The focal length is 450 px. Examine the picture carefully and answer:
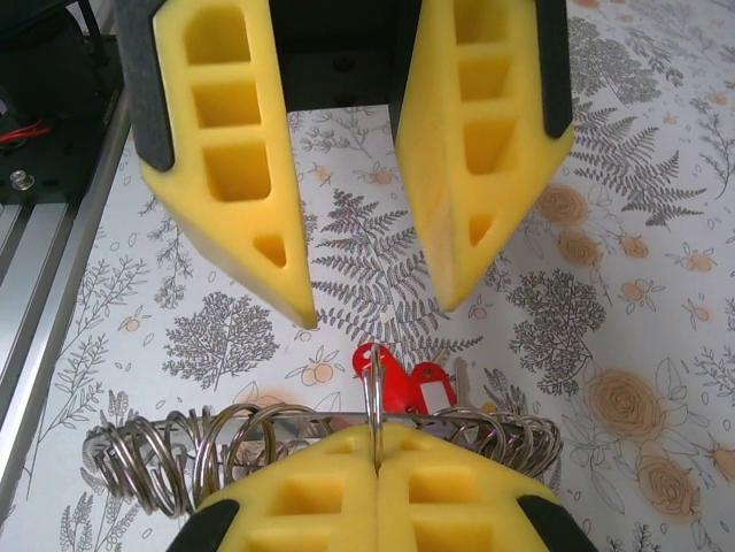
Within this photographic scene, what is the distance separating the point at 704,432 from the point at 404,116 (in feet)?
0.79

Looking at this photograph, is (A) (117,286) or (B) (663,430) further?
(A) (117,286)

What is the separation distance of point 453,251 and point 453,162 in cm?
1.6

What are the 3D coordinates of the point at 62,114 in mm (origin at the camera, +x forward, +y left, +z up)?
(330, 229, 120)

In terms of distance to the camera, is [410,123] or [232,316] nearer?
[410,123]

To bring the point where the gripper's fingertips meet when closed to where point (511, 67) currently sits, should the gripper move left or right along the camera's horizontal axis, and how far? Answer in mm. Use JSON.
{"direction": "right", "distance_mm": 26}

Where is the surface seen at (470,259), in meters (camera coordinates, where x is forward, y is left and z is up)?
(0.083, -0.018, 0.003)

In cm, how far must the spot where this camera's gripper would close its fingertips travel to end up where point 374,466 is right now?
2.1

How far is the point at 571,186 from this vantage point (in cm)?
33.5

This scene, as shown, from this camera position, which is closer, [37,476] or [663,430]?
[37,476]

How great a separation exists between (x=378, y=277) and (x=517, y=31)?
0.675ft

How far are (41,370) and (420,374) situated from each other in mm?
205

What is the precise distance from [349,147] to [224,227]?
0.29 meters

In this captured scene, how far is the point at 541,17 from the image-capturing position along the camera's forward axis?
0.08 m

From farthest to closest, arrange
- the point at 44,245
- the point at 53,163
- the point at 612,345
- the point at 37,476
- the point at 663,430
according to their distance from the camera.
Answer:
the point at 53,163, the point at 44,245, the point at 612,345, the point at 663,430, the point at 37,476

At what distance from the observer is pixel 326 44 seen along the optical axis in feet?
0.39

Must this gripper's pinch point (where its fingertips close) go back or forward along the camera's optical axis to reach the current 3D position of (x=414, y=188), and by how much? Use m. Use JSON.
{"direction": "forward", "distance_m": 0.018}

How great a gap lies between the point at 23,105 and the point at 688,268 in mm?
473

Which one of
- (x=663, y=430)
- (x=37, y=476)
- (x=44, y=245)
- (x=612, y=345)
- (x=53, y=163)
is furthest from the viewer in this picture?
(x=53, y=163)

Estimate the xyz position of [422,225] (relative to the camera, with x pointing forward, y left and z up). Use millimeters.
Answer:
(106, -12, 12)

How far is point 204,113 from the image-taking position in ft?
0.27

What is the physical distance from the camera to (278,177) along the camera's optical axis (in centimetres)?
7.9

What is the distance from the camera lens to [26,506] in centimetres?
20.4

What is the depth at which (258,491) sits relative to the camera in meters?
0.07

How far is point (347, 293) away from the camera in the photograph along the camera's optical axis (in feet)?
0.90

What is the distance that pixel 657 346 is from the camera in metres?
0.26

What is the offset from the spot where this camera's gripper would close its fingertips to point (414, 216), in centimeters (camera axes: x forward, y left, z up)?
(2.1, -1.0, 5.1)
